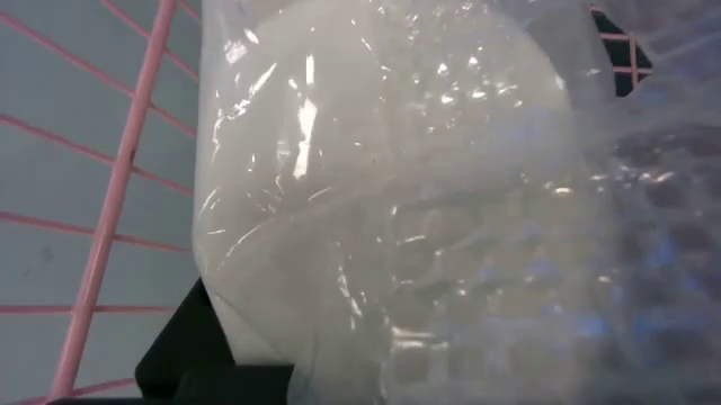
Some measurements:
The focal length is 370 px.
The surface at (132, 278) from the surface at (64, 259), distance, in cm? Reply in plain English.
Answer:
Going straight from the surface at (132, 278) to the surface at (64, 259) covers 17.8 cm.
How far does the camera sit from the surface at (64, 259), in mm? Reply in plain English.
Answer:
In this image, the depth of the surface at (64, 259) is roughly 884 mm.
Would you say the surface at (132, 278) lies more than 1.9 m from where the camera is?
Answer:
no
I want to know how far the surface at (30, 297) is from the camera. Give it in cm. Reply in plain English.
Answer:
The estimated depth of the surface at (30, 297) from the camera is 85.8 cm.
